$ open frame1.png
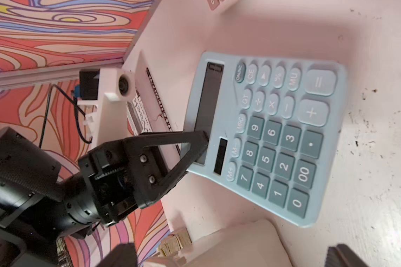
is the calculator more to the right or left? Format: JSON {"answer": "right"}
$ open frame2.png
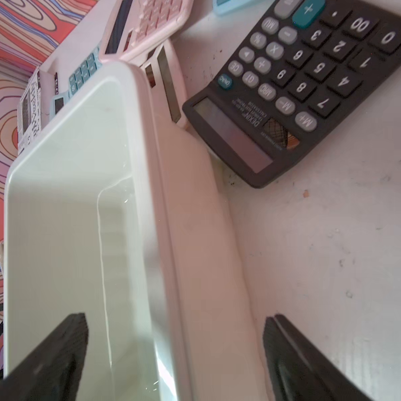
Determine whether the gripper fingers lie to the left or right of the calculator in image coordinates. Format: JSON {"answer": "left"}
